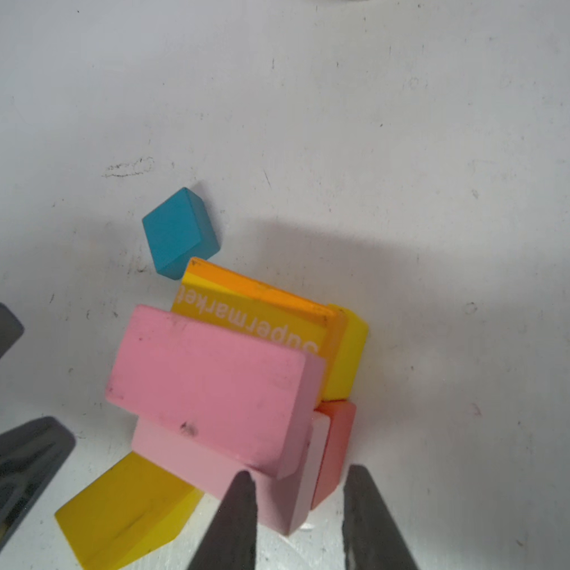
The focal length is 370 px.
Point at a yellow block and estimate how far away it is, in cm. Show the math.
Position in the image: (130, 514)
Opposite edges: (99, 478), (155, 549)
Apparent size = sqrt((155 - 99)**2 + (549 - 478)**2) = 90 px
Real size ~ 3.3 cm
Distance = focal length * real size / apparent size = 370 * 3.3 / 90 = 13.6 cm
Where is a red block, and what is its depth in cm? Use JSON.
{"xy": [333, 445], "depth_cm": 12.1}
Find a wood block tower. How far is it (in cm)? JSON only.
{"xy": [211, 381], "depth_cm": 10.1}
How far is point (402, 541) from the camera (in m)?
0.07
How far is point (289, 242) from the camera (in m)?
0.16
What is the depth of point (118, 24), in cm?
25.3
